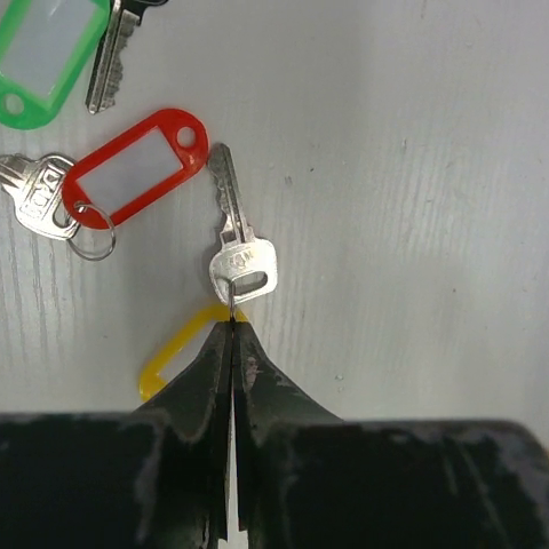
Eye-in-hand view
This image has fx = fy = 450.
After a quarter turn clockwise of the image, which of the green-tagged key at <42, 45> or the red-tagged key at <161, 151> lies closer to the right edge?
the green-tagged key
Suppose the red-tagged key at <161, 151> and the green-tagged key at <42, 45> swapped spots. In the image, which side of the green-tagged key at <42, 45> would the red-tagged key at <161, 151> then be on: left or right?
left
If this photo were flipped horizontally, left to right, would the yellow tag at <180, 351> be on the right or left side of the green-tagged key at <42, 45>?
left
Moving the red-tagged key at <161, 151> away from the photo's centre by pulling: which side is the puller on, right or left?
left
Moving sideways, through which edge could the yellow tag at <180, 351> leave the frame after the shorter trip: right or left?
left
